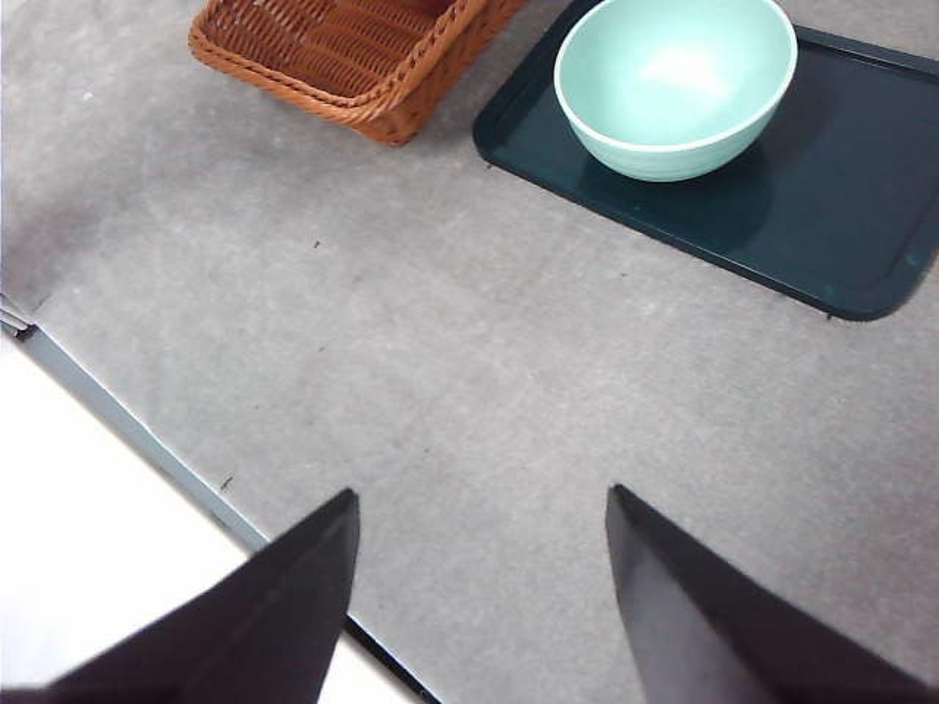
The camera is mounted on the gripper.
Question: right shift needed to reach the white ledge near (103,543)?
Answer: nope

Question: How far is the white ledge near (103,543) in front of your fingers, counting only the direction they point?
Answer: Close to 208 mm.

